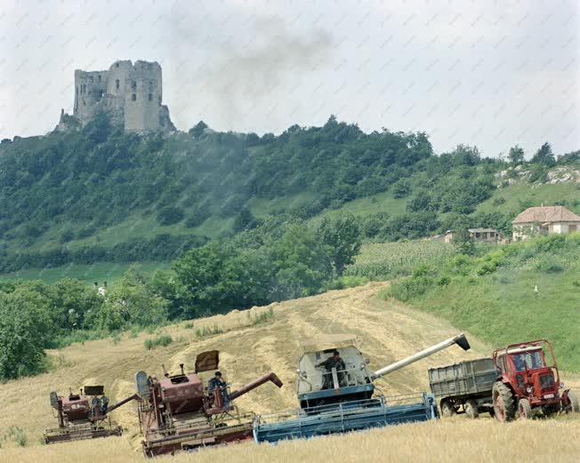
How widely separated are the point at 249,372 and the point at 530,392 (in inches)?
806

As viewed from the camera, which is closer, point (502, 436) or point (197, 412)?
point (502, 436)

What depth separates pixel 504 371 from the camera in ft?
84.6

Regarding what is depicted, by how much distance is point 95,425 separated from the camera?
3569cm

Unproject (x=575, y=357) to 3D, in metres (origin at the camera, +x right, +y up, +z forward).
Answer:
(13.07, -5.77, 45.59)

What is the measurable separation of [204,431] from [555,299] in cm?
3261

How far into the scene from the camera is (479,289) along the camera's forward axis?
58906 mm

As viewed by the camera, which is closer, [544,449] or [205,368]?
[544,449]

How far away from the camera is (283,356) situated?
148 ft

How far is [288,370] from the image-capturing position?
1666 inches

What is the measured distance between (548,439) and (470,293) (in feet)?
129

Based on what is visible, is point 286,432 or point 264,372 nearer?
point 286,432

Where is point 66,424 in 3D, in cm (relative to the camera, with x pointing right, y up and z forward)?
(-809, -698, 3606)

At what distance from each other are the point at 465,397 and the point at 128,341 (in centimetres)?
4698

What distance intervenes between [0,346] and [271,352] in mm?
20848

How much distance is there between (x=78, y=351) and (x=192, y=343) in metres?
17.3

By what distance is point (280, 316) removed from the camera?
63.0 meters

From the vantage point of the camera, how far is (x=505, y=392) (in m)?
25.0

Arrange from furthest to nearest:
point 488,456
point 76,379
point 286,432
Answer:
point 76,379 > point 286,432 > point 488,456

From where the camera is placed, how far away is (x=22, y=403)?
4766cm

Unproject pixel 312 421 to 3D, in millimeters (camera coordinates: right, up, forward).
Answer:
(573, -4810, 25203)

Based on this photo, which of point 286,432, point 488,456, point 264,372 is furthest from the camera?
point 264,372

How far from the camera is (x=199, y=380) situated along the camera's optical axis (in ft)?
89.1
